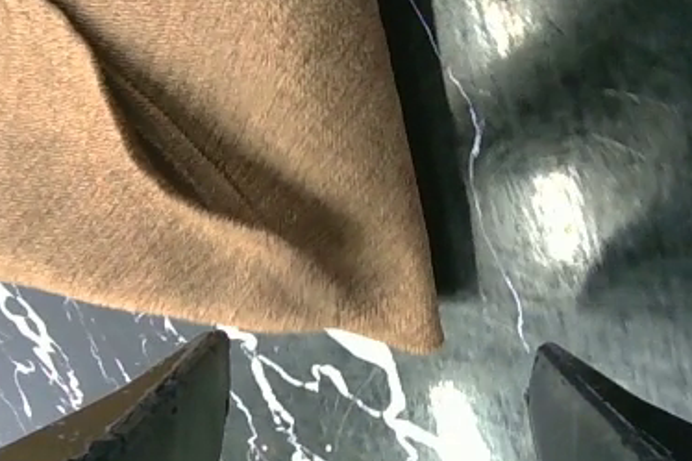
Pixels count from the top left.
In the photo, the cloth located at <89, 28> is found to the left of the gripper.
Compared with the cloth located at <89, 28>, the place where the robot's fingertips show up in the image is lower.
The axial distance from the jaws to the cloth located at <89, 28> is 0.072 m.
